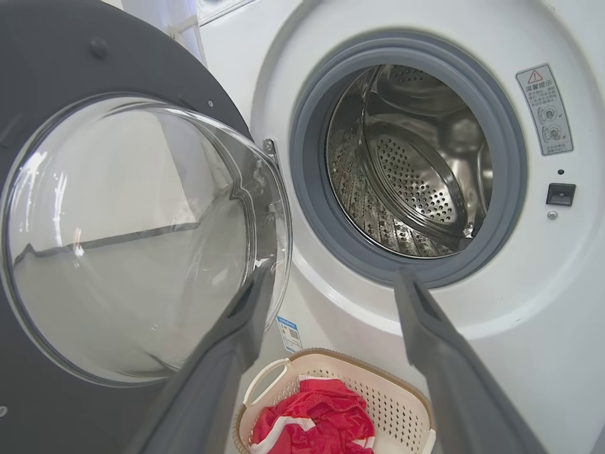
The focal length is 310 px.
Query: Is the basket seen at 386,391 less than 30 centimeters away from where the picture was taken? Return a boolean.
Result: false
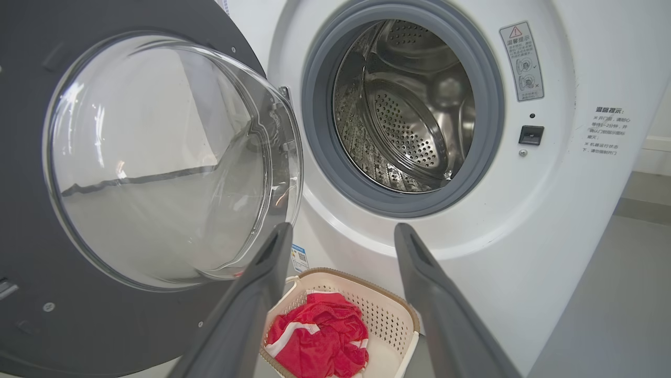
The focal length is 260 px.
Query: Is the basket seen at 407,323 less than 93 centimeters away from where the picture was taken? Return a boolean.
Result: true
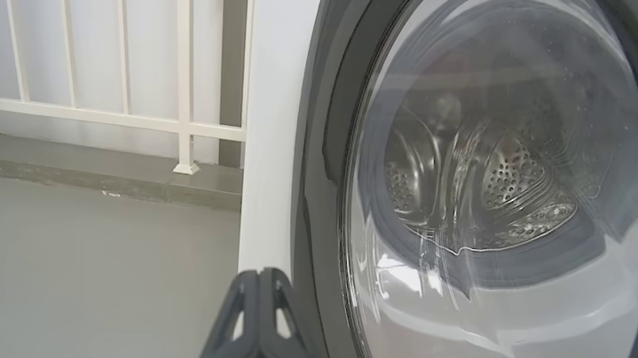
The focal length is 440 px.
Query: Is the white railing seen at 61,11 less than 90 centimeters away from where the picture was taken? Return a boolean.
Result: false
